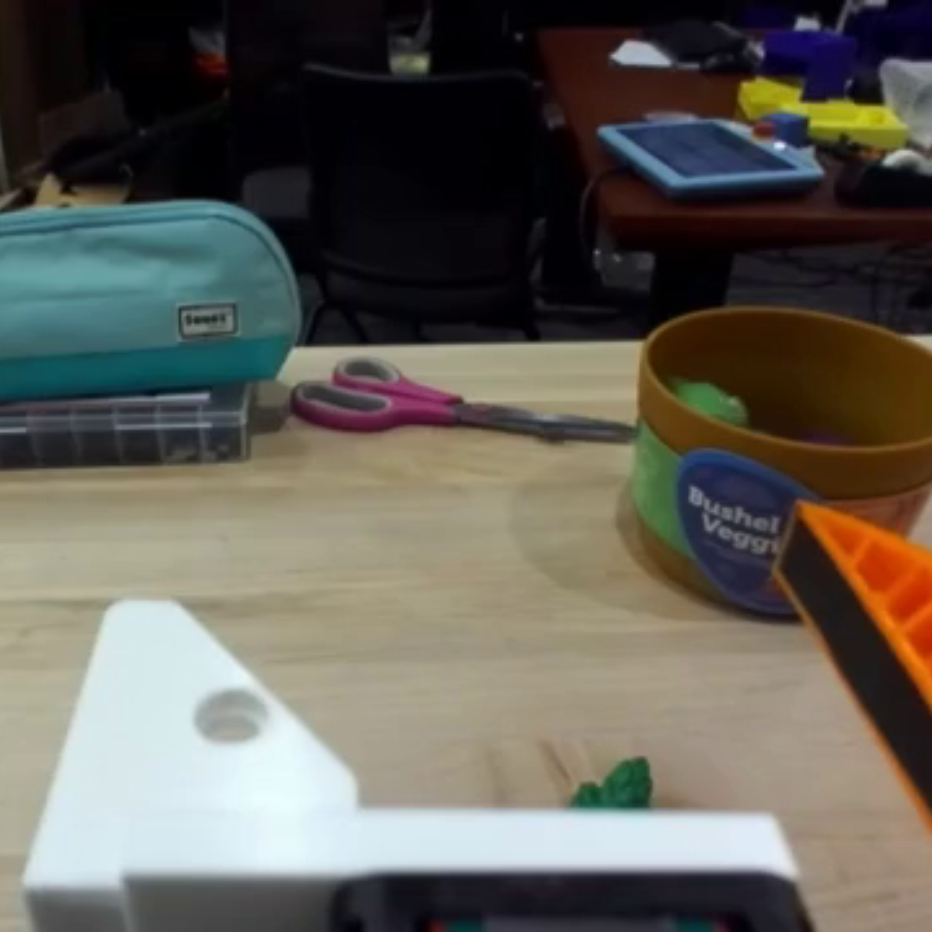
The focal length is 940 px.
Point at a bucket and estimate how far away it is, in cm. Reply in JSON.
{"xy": [855, 399], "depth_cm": 47.4}
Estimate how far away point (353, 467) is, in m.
0.540
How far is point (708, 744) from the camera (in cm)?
37.2
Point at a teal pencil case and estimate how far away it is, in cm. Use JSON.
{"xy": [55, 301], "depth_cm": 52.6}
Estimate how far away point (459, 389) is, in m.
0.618
